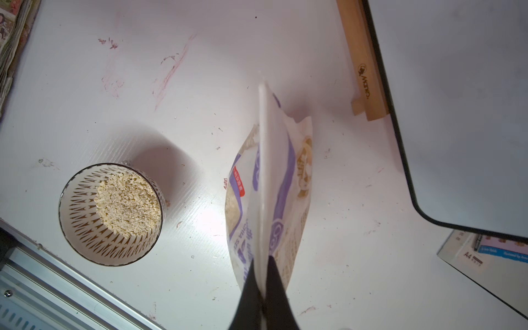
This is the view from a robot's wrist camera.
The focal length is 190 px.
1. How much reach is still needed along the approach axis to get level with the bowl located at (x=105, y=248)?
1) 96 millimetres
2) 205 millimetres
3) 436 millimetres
1) 96 millimetres
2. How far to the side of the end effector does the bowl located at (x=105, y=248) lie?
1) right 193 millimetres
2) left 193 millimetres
2) left 193 millimetres
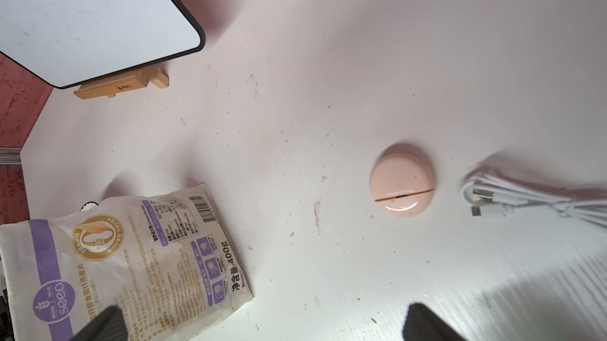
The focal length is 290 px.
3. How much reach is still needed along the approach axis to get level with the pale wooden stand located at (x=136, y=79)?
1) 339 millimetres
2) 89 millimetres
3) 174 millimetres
1) 339 millimetres
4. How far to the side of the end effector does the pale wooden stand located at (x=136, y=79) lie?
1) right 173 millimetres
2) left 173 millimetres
2) left 173 millimetres
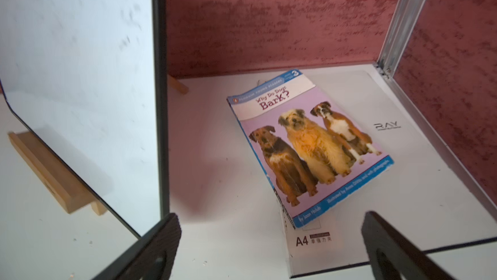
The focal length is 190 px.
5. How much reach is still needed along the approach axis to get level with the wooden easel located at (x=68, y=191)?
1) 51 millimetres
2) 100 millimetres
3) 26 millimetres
2) 100 millimetres
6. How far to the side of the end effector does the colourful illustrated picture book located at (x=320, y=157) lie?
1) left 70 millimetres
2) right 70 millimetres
2) right 70 millimetres
